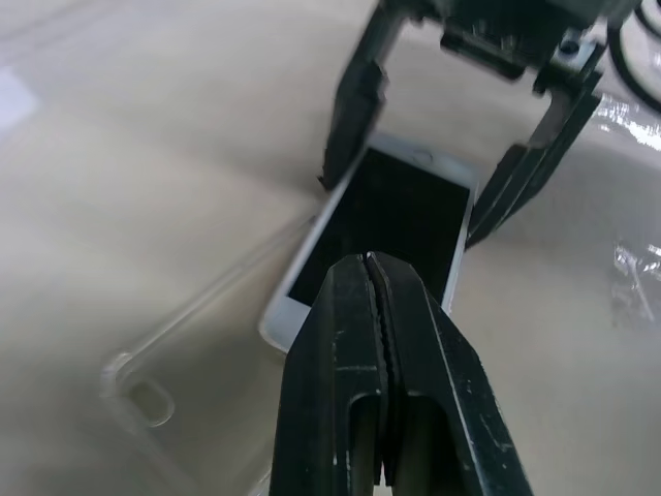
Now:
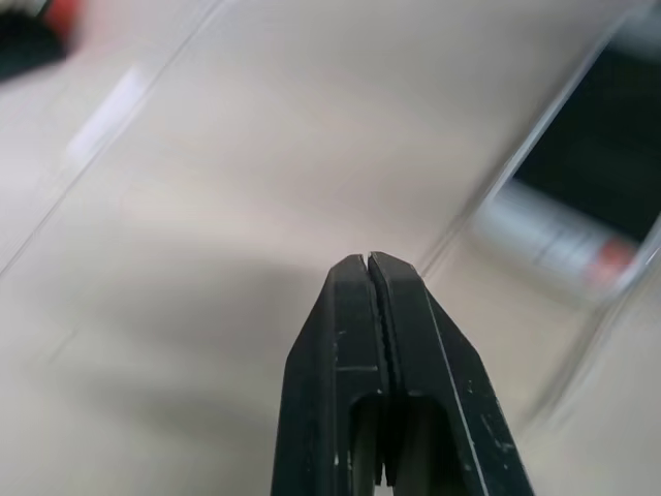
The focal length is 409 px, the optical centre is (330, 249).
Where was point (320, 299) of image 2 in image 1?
on the gripper
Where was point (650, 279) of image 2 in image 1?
hidden
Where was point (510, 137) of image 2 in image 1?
[300, 237]
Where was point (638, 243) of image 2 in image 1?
hidden
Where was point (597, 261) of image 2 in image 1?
hidden
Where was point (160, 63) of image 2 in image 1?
out of view
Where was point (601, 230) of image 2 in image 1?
hidden
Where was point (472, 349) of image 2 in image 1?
on the gripper
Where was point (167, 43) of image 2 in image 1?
out of view
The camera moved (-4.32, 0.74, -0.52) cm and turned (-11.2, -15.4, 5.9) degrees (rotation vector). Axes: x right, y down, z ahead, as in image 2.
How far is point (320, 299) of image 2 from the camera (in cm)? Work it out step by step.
Match in image 1: it moves with the camera, so can't triangulate
Estimated depth ≈ 7.3 cm
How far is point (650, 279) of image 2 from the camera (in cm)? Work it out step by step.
Match in image 1: hidden, so can't triangulate
Estimated depth ≈ 13.3 cm
